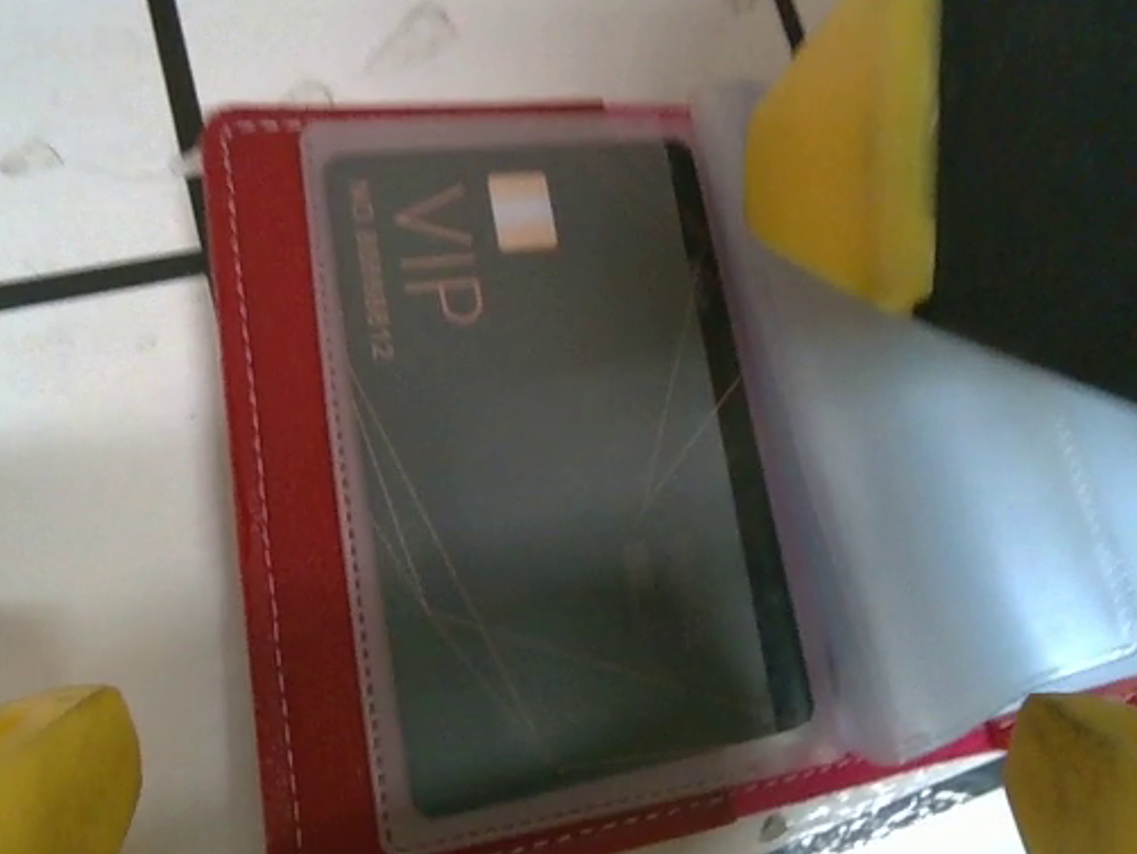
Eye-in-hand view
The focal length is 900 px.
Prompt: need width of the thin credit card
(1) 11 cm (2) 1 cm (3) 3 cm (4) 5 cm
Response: 4

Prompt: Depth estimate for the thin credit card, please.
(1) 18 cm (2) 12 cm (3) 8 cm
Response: 2

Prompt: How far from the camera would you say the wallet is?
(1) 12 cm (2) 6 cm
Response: 1

